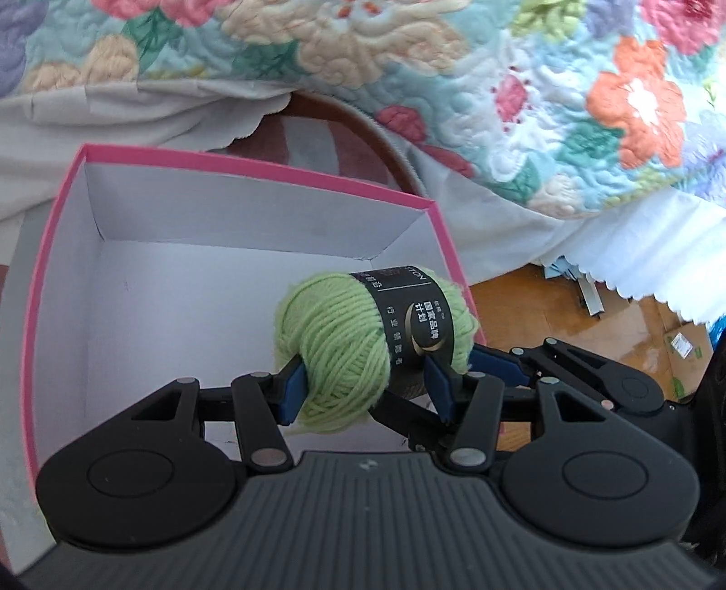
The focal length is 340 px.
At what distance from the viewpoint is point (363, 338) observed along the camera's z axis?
13.6 centimetres

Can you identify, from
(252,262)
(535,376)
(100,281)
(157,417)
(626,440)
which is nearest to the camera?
(626,440)

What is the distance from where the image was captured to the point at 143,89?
0.198 metres

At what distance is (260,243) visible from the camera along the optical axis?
297 mm

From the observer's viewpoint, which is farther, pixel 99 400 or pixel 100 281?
pixel 100 281

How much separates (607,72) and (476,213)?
20.6 cm

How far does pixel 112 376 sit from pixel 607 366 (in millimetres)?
327

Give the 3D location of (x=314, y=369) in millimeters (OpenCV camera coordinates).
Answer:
(-21, 36, 132)

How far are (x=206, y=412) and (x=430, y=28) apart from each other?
0.747 ft

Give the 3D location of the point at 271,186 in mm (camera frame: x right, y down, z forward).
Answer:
(-68, -67, 229)

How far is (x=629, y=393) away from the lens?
13.1 centimetres

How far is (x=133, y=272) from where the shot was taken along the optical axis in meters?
0.232

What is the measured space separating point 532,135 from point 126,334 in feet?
1.256

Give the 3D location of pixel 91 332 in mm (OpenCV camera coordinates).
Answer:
(-209, 41, 193)

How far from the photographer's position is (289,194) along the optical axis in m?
0.242

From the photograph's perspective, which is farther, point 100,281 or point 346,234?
point 346,234

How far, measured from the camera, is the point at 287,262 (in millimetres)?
316

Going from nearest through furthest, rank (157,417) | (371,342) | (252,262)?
(157,417)
(371,342)
(252,262)

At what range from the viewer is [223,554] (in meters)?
0.034

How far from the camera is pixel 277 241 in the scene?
0.298 meters

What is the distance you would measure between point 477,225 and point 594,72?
204mm

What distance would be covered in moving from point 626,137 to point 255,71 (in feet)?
1.132
